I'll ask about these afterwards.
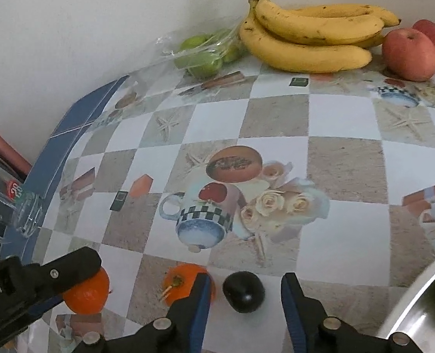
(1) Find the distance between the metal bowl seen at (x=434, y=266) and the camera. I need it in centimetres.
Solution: 8.1 cm
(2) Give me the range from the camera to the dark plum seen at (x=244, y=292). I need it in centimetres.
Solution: 12.8 cm
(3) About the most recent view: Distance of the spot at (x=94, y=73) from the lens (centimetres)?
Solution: 52.0 cm
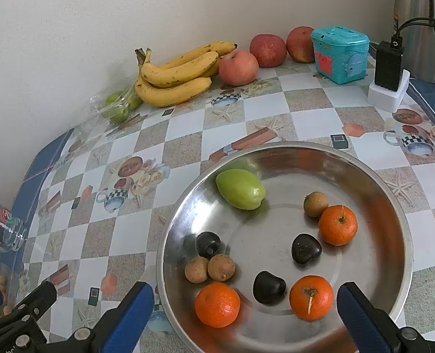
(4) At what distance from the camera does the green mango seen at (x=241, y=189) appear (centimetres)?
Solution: 23.5 cm
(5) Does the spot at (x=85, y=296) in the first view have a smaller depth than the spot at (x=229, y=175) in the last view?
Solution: yes
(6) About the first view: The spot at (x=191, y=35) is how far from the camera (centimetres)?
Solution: 38.6 cm
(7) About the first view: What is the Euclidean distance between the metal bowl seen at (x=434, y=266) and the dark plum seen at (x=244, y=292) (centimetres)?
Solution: 11.6 cm
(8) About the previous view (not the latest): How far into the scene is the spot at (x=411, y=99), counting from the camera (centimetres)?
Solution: 18.4 cm
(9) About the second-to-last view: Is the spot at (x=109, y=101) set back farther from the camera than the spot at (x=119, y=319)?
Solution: yes
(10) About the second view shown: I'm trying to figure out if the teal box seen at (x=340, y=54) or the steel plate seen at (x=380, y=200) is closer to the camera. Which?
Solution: the steel plate
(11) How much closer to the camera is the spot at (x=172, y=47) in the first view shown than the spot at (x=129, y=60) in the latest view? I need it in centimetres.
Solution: 12.4 cm
